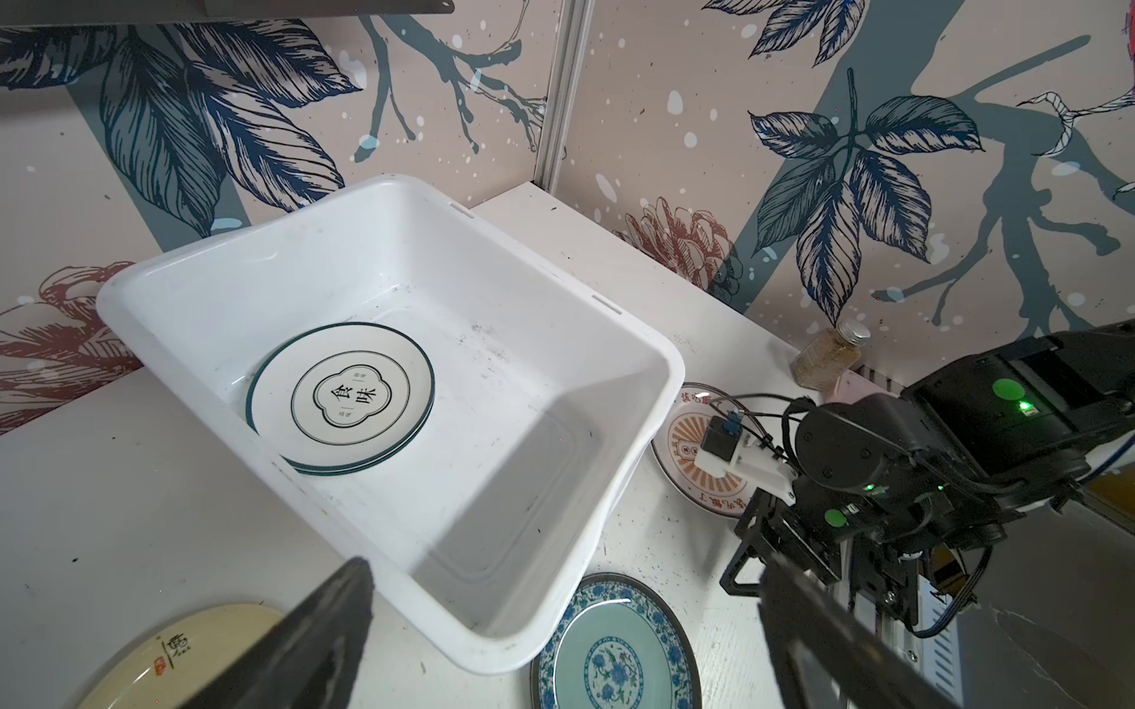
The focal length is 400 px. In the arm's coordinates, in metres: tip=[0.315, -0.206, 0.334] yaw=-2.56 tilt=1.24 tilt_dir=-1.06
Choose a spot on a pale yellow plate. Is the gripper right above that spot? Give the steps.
Pale yellow plate: at (175, 663)
Spot straight below the gripper: (496, 680)
Gap right in the picture ≈ -0.225 m
Gap up in the picture ≈ 0.021 m
Picture right, in the arm's axes = (cos(yaw), sin(yaw)) = (cos(-2.56), sin(-2.56)) = (-0.836, -0.549)
Picture up, in the arm's axes = (-sin(yaw), cos(yaw)) = (0.549, -0.836)
Move = gap right × picture right + gap up × picture up = -0.225 × (-0.836, -0.549) + 0.021 × (0.549, -0.836) = (0.200, 0.106) m
New position = tip + move = (0.315, -0.206) + (0.200, 0.106) = (0.515, -0.100) m
Length of the move = √(0.200² + 0.106²) = 0.226 m
Lined up (within 0.02 m)? 0.226 ≥ 0.02, so no
